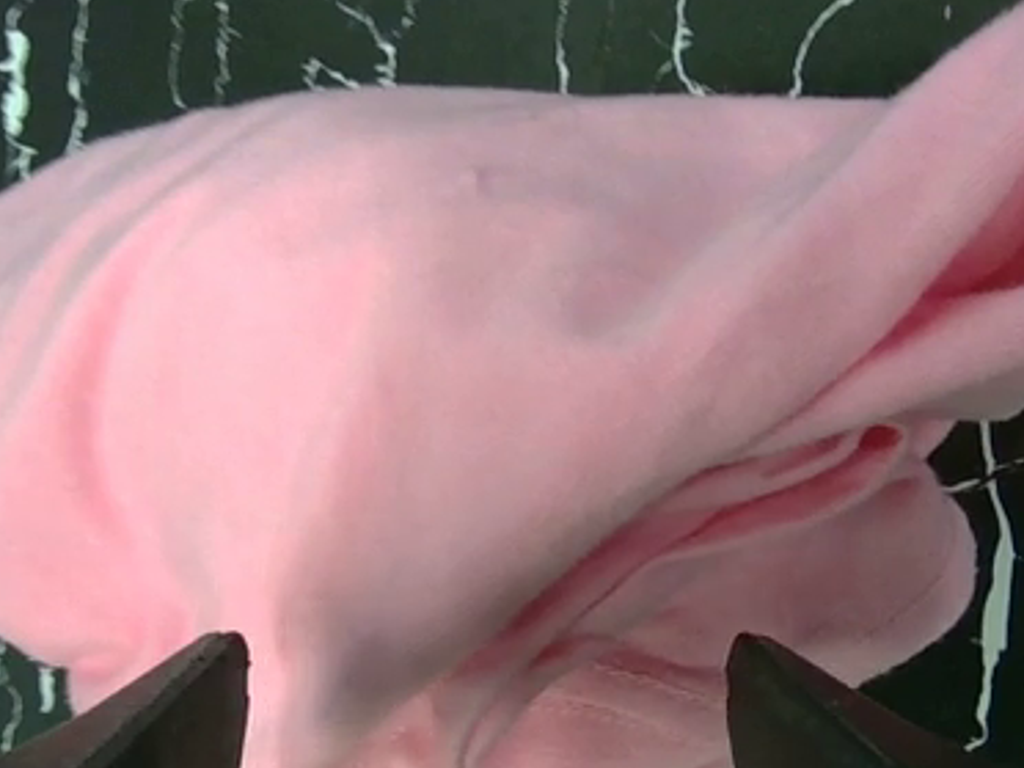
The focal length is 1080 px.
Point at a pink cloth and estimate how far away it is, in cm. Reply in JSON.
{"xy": [480, 400], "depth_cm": 13.8}
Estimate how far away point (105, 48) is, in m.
0.274
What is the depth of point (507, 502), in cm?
13.7
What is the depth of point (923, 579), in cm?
15.5
